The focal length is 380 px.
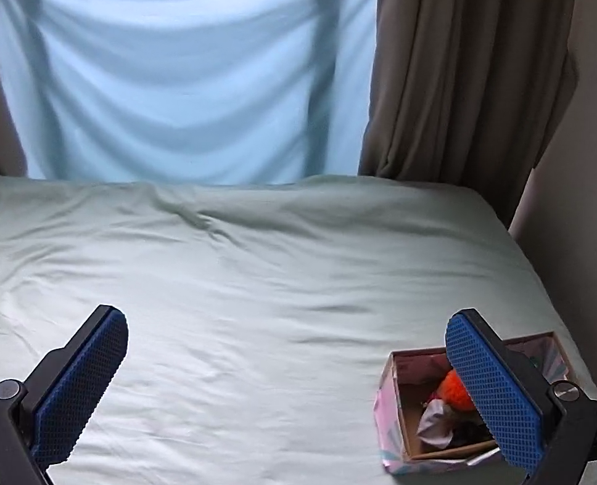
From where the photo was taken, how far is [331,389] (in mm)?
544

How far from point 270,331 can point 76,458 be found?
37.5 centimetres

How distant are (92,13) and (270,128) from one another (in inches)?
23.17

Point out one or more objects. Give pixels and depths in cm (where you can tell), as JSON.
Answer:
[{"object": "orange toy", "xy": [453, 387]}, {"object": "pale green bed sheet", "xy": [196, 318], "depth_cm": 62.3}]

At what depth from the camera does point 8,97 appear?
82.9 cm

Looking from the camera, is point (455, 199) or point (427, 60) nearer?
point (427, 60)

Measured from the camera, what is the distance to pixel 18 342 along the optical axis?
1.665 ft

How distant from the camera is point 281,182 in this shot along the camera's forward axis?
3.534ft

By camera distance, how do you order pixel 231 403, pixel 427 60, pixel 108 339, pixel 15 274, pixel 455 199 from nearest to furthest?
pixel 108 339
pixel 231 403
pixel 15 274
pixel 427 60
pixel 455 199

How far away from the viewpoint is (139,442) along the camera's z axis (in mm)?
438

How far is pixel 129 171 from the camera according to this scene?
1002 mm

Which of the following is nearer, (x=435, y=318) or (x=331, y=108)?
(x=435, y=318)

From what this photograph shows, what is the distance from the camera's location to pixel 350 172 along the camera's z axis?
1072 millimetres

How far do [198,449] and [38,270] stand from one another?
495 millimetres

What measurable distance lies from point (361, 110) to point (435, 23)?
0.330m

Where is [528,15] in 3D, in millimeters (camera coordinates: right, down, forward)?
(580, -543, 683)

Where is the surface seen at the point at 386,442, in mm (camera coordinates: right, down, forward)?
(117, 266, 444)

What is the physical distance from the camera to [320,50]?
0.872 m
